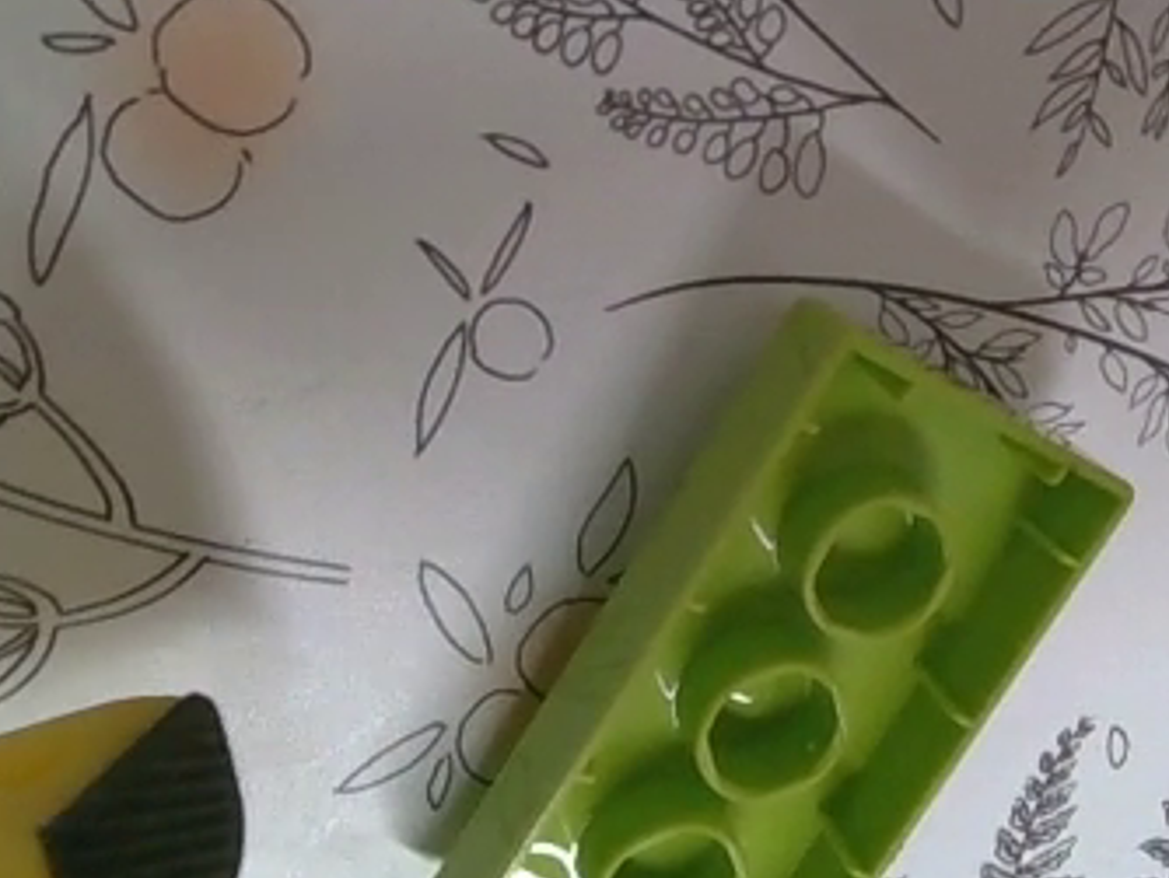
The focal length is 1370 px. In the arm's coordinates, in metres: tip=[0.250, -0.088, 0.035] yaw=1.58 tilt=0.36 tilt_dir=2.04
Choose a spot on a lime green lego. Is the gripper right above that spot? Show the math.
Lime green lego: at (782, 722)
Where the gripper would land: (645, 626)
Error right in the picture ≈ 0.011 m
Error up in the picture ≈ -0.011 m
Picture right, in the arm's axes = (cos(yaw), sin(yaw)) = (cos(1.58), sin(1.58)) = (-0.009, 1.000)
Picture up, in the arm's axes = (-sin(yaw), cos(yaw)) = (-1.000, -0.009)
Move = error right × picture right + error up × picture up = 0.011 × (-0.009, 1.000) + (-0.011) × (-1.000, -0.009) = (0.011, 0.011) m
Goal = tip + move = (0.250, -0.088) + (0.011, 0.011) = (0.261, -0.077) m
Distance to move = √(0.011² + 0.011²) = 0.016 m
Lined up (within 0.02 m)? 0.016 < 0.02, so yes
